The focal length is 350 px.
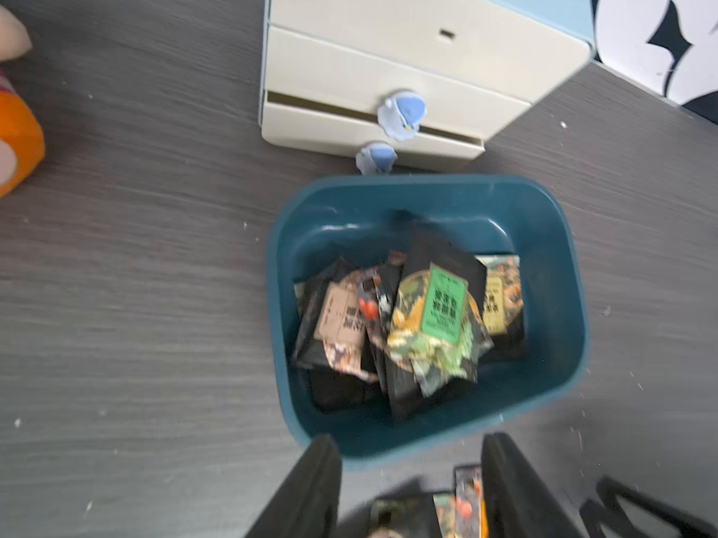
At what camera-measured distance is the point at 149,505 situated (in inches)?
9.09

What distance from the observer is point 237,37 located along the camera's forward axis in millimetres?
289

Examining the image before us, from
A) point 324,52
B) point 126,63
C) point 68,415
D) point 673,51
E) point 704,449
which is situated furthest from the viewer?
point 673,51

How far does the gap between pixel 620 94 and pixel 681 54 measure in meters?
0.095

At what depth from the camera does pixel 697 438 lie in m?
0.388

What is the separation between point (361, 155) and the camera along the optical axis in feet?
0.895

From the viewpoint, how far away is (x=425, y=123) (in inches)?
10.09

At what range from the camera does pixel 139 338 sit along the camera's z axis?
241mm

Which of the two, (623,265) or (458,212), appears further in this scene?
(623,265)

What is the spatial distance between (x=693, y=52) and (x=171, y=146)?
646mm

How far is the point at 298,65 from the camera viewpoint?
0.202 metres

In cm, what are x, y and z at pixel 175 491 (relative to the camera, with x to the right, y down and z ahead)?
(-11.0, 12.7, 23.5)

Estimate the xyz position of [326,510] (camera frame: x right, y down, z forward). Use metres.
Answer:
(-0.007, 0.056, 0.091)

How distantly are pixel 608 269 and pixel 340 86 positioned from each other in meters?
0.366

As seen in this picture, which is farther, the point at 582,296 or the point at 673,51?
the point at 673,51

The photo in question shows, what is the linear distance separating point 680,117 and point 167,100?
690 mm

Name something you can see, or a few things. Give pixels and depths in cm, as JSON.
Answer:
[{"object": "green-labelled sachet", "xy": [442, 303], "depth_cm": 25.1}]

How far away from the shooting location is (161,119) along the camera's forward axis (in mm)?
264
